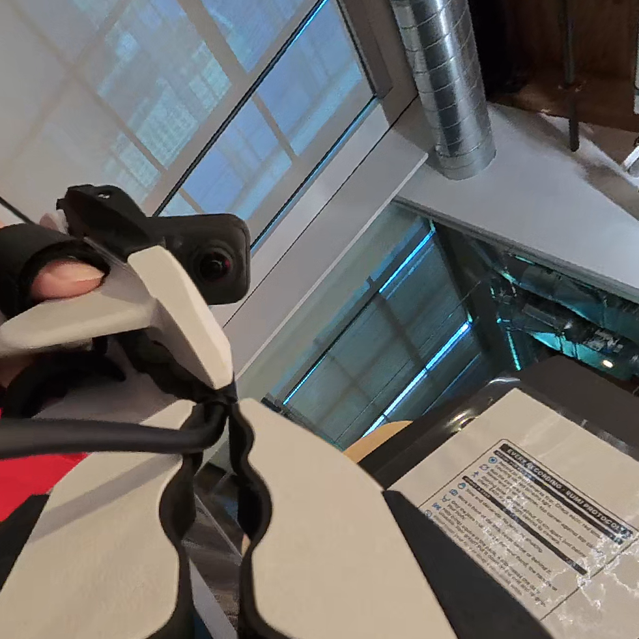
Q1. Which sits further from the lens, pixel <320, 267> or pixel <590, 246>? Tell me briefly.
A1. As for pixel <590, 246> and pixel <320, 267>, the farther away is pixel <320, 267>.

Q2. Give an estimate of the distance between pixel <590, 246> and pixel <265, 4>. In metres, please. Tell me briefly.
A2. Straight-line distance, pixel <590, 246> to pixel <265, 4>: 2.11 metres.

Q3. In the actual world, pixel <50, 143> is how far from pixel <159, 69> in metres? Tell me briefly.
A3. The direct distance between pixel <50, 143> and pixel <159, 69> works out to 0.68 metres.

